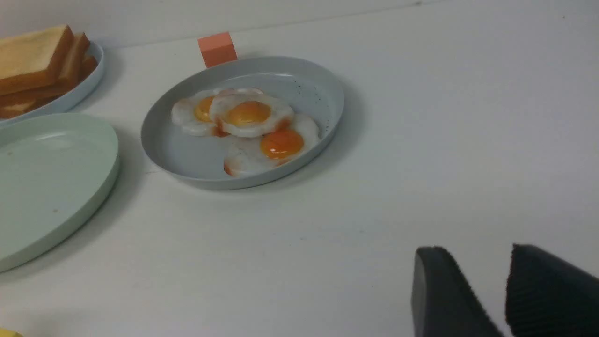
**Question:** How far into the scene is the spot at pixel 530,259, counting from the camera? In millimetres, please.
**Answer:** Around 99 millimetres

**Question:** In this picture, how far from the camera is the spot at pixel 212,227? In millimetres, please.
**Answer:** Around 321 millimetres

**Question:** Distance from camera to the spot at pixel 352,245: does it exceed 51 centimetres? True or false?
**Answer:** False

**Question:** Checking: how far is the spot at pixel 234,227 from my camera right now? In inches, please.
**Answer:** Around 12.5 inches

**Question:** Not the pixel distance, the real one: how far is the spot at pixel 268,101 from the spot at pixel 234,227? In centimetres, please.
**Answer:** Around 13.9 centimetres

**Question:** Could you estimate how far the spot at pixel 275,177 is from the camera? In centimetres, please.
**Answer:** Around 34.3 centimetres

